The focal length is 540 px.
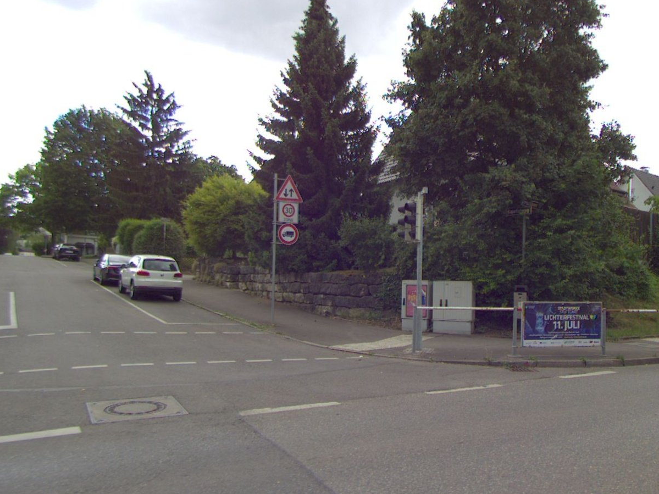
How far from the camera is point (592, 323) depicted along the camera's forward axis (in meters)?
11.2

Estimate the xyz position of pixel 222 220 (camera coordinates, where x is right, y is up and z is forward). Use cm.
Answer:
(-534, 124, 2787)

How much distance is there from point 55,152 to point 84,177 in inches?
221

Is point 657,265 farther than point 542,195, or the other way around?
point 657,265

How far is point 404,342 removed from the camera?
1212 cm

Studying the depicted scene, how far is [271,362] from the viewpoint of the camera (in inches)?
359

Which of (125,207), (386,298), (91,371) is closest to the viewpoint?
(91,371)

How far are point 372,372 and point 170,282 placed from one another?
13.8 metres

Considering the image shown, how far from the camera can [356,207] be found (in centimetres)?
2149

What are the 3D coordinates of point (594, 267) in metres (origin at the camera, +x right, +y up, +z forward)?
(8.37, -0.63, 16.60)

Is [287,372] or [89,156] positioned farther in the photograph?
[89,156]

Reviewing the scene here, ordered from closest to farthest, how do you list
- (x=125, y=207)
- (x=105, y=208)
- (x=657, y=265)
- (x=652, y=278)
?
(x=652, y=278), (x=657, y=265), (x=125, y=207), (x=105, y=208)

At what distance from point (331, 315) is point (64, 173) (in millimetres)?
62544

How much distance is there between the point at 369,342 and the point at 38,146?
70.4 metres

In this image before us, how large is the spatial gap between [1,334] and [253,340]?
16.4 ft

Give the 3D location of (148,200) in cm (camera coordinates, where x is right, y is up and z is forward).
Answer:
(-1996, 488, 6186)

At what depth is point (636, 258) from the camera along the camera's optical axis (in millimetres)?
19143

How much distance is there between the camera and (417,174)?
16509 mm

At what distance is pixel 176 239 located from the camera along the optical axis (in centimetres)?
4126

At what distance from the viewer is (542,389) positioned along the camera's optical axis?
757 centimetres

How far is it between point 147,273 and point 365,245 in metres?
8.20

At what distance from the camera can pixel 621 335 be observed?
1415 cm

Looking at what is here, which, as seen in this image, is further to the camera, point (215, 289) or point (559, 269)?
point (215, 289)
